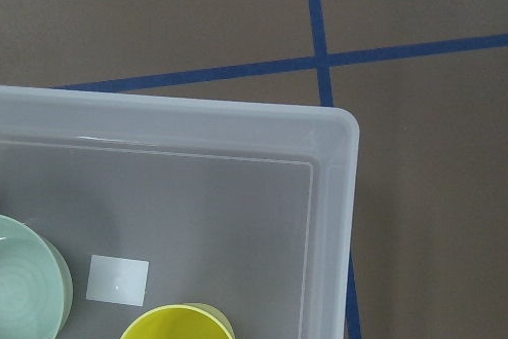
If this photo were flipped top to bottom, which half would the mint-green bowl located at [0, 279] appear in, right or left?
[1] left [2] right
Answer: [1]
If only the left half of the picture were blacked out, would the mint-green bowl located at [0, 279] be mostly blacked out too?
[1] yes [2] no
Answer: [1]
